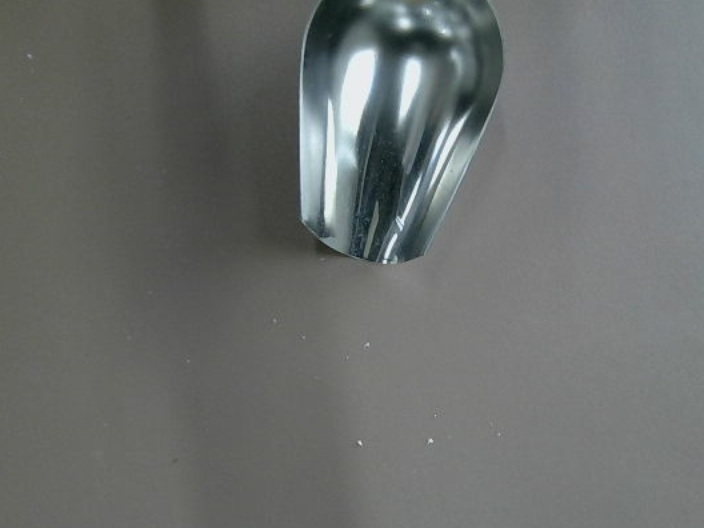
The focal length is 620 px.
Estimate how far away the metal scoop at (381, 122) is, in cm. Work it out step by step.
Physical span ≈ 9.2 cm
Endpoints: (299, 122), (487, 122)
Span in pixels = 487 - 299 = 188 px
Depth = focal length × physical span / span in pixels = 620 × 9.2 / 188 = 30.3 cm
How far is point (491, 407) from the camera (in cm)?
34.2
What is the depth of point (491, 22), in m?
0.28
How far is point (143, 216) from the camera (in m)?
0.34
